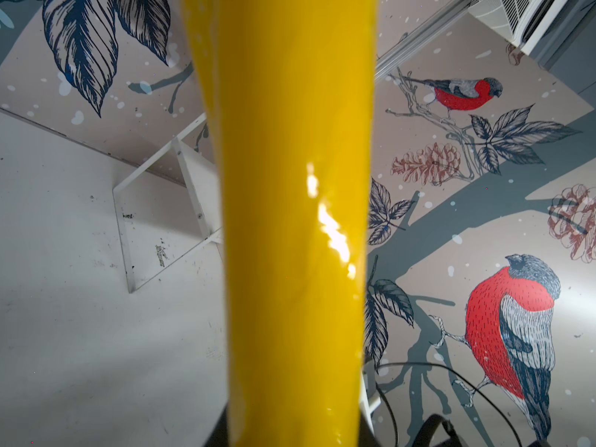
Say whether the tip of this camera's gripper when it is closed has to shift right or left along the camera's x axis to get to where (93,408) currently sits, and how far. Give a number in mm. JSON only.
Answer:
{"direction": "left", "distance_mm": 224}

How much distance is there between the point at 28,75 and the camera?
0.368m

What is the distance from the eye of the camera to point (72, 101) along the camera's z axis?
42.9cm

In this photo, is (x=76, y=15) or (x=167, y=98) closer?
(x=76, y=15)

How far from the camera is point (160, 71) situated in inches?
18.70

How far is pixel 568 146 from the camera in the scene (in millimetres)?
601

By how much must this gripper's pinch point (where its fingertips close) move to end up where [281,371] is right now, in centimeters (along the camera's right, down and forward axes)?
(0.0, -1.8, -3.8)

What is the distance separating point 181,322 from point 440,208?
25.75 inches

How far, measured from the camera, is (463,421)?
60.9 cm

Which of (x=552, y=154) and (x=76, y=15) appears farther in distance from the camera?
(x=552, y=154)

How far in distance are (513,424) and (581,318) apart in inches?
10.33

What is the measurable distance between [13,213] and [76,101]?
0.777ft

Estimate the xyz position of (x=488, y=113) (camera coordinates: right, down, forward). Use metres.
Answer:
(0.493, -0.268, 0.663)

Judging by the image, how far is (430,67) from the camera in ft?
2.402

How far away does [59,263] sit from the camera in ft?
1.046

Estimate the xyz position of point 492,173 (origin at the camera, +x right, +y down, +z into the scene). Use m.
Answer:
(0.484, -0.117, 0.642)

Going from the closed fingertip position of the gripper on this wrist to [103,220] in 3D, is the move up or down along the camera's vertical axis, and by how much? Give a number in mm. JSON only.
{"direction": "up", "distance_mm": 54}

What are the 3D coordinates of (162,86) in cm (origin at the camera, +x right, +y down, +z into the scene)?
(-28.0, -26.4, 49.9)

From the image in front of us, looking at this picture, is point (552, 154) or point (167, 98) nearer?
point (167, 98)

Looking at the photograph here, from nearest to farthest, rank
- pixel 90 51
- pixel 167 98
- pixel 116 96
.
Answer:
pixel 90 51
pixel 116 96
pixel 167 98

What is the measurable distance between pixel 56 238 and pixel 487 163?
0.883 m

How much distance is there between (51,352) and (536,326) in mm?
868

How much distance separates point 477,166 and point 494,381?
0.479m

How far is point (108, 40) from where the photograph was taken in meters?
0.394

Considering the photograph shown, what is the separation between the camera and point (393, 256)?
691 millimetres

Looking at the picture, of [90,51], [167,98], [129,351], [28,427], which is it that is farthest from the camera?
[167,98]

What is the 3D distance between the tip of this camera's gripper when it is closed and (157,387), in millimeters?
360
